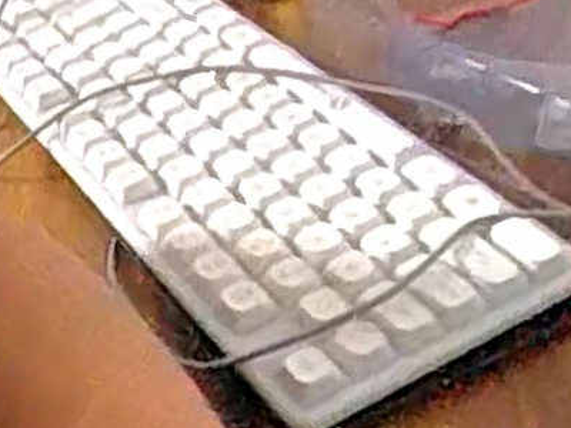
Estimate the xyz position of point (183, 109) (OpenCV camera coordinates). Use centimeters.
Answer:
(-4.4, -4.5, 46.5)

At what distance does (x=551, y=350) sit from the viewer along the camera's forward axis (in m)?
0.373

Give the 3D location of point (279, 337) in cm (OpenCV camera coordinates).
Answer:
(-0.2, 4.0, 36.1)

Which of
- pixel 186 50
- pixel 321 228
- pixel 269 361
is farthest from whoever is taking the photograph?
pixel 186 50

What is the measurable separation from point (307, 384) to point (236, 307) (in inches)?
1.62

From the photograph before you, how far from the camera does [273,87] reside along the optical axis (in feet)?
1.545

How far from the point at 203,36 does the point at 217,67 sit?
0.034 meters

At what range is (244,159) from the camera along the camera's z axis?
436 mm

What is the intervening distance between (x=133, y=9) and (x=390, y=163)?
18.5 cm

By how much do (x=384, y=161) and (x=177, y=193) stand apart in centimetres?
8.1

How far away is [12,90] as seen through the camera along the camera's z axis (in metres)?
0.495

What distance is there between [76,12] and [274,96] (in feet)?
0.450

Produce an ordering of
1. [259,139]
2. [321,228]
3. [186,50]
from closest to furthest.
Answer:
1. [321,228]
2. [259,139]
3. [186,50]

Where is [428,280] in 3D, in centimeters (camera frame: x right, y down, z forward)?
(4.7, 2.2, 37.6)

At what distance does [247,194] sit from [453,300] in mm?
92

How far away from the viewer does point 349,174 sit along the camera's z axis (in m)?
0.421

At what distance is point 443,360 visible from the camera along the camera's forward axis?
363 millimetres

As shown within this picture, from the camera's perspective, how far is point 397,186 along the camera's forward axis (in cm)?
41.4

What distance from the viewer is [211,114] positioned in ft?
1.517

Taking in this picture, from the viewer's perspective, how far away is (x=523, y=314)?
1.234 ft

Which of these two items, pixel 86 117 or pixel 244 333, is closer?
pixel 244 333

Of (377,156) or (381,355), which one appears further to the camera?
(377,156)
